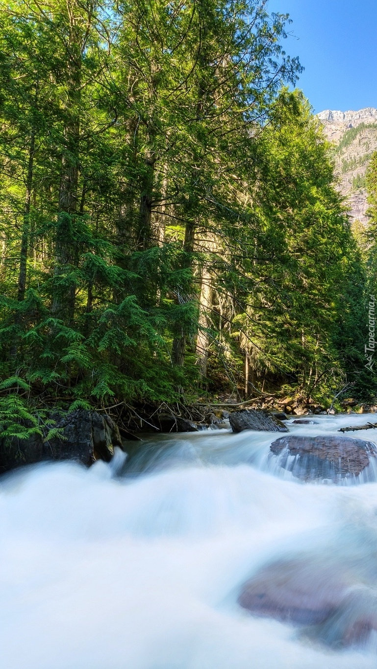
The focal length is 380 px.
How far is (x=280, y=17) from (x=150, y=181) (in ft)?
13.3

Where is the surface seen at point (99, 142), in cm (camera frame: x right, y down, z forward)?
(-146, -315, 616)

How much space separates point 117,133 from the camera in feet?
24.3

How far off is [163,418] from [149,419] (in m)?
0.28

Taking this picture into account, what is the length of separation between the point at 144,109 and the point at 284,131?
6325 mm

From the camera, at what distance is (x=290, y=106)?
27.0 ft

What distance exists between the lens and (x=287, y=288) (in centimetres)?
934

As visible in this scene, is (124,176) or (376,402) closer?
(124,176)

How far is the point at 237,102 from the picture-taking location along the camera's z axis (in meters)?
8.09

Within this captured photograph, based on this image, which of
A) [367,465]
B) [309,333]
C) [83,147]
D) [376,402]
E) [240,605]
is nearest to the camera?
[240,605]

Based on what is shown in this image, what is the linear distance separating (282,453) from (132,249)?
4480mm

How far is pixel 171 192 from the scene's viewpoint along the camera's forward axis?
24.6ft

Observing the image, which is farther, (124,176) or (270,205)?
(270,205)

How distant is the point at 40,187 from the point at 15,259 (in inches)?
66.5

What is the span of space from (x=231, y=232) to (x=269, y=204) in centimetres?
165

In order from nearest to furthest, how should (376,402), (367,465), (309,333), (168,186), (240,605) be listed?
(240,605) < (367,465) < (168,186) < (309,333) < (376,402)

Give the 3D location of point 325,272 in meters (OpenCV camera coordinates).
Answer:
(4.56, -2.08, 12.47)

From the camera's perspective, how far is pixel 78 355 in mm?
5098

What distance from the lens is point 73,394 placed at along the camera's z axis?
5832 mm

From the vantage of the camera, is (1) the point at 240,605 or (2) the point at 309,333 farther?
(2) the point at 309,333

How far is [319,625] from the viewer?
2.47 m

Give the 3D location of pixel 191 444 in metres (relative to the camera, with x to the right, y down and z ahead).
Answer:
(0.05, 1.92, 6.54)

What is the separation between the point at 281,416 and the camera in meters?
11.1
